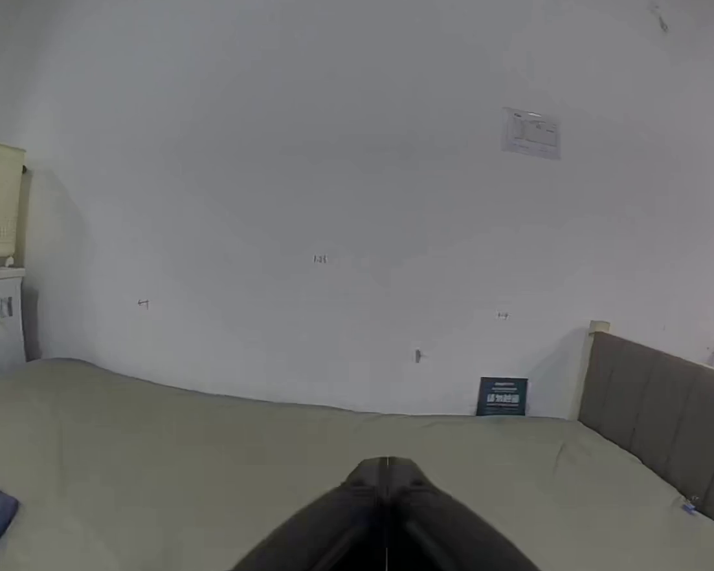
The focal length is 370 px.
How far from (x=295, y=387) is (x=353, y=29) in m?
1.243

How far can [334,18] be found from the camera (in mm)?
1096

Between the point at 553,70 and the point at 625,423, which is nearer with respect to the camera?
the point at 625,423

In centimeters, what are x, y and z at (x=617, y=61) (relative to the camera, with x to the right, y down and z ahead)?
(102.2, -92.8, 105.3)

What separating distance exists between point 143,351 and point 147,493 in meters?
0.760

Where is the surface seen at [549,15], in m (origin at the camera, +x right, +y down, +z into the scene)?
(0.722, -1.075, 1.056)

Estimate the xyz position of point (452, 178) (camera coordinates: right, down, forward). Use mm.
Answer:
(301, -344, 1120)

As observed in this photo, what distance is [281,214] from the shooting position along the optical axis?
1145 mm

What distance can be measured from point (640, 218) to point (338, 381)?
125.4cm

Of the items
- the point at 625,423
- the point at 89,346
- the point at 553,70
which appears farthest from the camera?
the point at 89,346

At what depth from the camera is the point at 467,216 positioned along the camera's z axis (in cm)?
112.4

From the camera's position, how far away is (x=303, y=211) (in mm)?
1143

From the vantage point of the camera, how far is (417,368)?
115.3 cm

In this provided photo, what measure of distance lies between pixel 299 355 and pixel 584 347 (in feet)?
3.201

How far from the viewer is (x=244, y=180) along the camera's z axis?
1144 millimetres

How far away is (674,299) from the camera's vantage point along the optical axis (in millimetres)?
1096

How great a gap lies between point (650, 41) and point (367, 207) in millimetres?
1505

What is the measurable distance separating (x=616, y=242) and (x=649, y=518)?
969 mm

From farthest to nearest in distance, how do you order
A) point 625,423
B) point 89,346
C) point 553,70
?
point 89,346 → point 553,70 → point 625,423

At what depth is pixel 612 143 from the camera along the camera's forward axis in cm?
108.1

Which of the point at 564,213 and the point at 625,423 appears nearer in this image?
the point at 625,423

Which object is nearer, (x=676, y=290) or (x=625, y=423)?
(x=625, y=423)

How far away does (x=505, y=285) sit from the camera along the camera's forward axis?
1.130m
